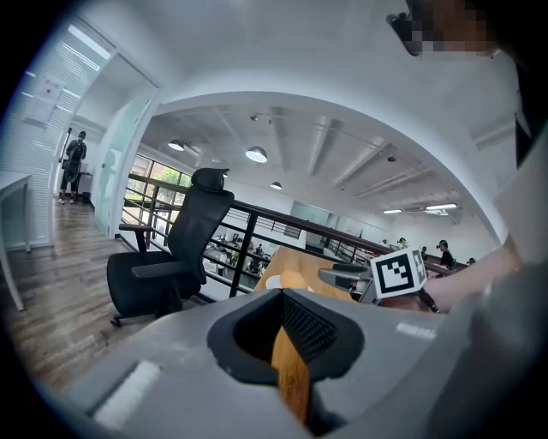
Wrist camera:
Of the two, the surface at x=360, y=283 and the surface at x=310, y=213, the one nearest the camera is the surface at x=360, y=283.
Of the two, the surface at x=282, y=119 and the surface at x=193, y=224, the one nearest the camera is the surface at x=193, y=224.
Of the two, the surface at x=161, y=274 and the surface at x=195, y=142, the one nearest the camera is the surface at x=161, y=274.
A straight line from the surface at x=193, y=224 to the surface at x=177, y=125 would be 5.33 m long.
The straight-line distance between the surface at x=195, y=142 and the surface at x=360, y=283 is 6.26 m.
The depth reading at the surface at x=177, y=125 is 3.34 m.
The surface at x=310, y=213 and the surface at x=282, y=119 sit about 4.75 m from each other.
